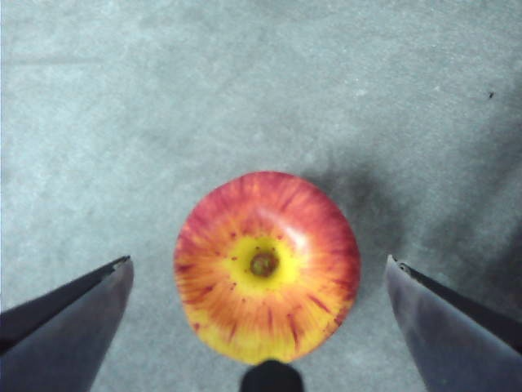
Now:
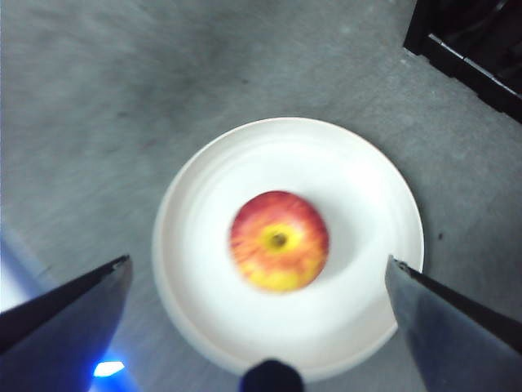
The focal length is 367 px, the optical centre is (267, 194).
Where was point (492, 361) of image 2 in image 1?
on the gripper
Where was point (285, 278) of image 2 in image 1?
moved
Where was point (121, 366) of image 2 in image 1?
out of view
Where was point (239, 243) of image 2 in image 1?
moved
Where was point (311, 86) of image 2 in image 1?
out of view
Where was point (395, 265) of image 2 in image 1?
on the gripper
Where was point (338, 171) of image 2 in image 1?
out of view
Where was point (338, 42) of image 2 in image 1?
out of view
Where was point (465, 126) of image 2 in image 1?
out of view
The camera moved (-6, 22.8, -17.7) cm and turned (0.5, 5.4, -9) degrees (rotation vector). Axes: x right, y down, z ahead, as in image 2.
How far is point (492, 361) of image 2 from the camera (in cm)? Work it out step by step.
Same point in image 1: it moves with the camera, so can't triangulate
Depth ≈ 8.4 cm
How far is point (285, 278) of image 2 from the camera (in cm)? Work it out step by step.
Same point in image 1: it moved, so can't triangulate
Depth ≈ 23.7 cm
